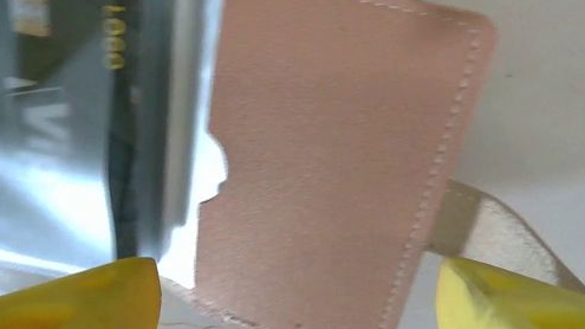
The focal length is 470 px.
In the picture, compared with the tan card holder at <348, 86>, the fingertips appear lower.
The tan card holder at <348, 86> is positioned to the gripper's right.
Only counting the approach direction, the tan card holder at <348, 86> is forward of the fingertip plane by 3.0 centimeters.
